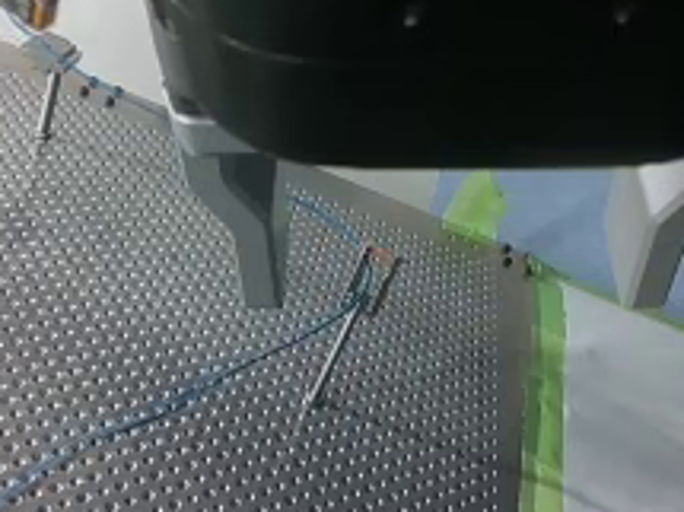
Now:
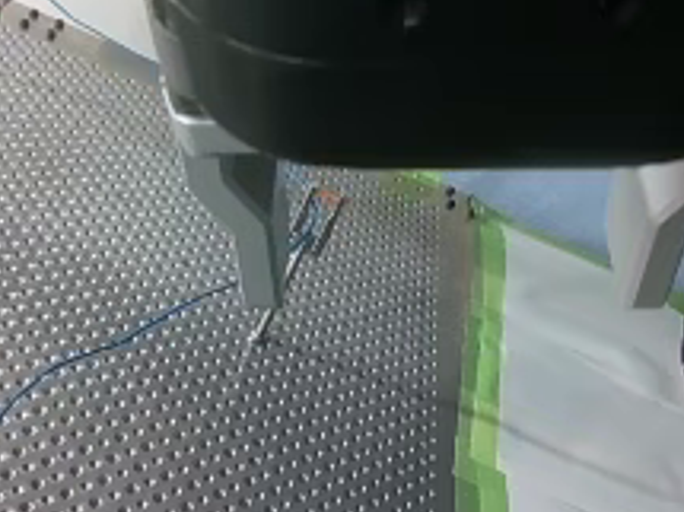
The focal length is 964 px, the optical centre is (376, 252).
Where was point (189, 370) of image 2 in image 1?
[244, 434]
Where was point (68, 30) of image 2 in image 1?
[126, 96]
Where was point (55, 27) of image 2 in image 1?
[114, 93]
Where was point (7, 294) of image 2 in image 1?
[64, 357]
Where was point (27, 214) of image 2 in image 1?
[84, 278]
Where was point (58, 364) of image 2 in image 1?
[114, 428]
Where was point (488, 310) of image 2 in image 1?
[549, 370]
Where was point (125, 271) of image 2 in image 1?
[180, 334]
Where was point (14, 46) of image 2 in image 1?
[73, 113]
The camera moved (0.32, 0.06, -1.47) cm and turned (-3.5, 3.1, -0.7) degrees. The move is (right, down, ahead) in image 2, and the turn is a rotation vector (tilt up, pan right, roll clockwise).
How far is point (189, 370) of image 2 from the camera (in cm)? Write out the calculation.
Match in image 1: (244, 434)
Lens distortion: small
Corrected for the turn = (244, 434) rotated by (3.5, -3.1, 0.7) degrees = (190, 373)
Shift in y = 373 − 370 = 3 px, too small to triangulate
Depth by eye ≈ 78.5 cm
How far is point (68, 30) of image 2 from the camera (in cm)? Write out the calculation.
Match in image 1: (126, 96)
Lens distortion: small
Corrected for the turn = (126, 96) rotated by (3.5, -3.1, 0.7) degrees = (68, 28)
Shift in y = 28 − 30 = -2 px, too small to triangulate
Depth by eye ≈ 111.0 cm
